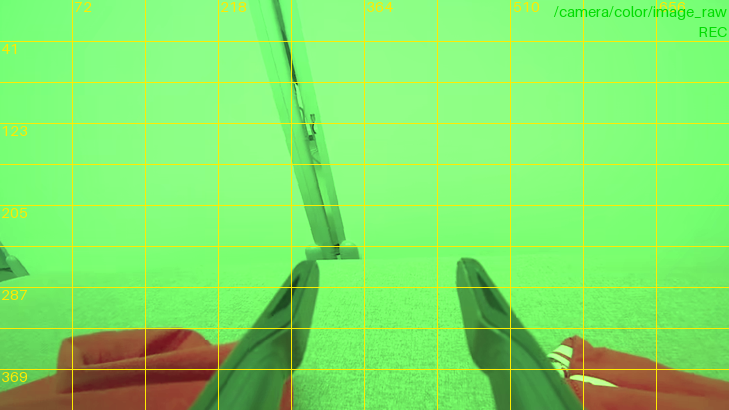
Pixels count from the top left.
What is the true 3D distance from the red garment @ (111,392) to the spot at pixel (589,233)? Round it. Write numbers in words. Sixty-nine centimetres.
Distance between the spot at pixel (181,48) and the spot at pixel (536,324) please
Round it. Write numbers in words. Seventy centimetres.
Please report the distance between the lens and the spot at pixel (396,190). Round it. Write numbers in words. Sixty-six centimetres.
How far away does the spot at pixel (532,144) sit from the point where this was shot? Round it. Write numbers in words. Fifty-six centimetres.
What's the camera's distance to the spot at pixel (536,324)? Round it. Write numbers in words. Twenty-seven centimetres.
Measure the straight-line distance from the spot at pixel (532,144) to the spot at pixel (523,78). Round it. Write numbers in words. Ten centimetres.
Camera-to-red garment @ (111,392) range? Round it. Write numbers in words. Eighteen centimetres.
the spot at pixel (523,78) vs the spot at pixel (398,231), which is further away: The spot at pixel (398,231).
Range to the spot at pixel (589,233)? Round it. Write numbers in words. Fifty-nine centimetres.
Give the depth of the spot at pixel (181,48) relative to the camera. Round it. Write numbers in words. Sixty-four centimetres.
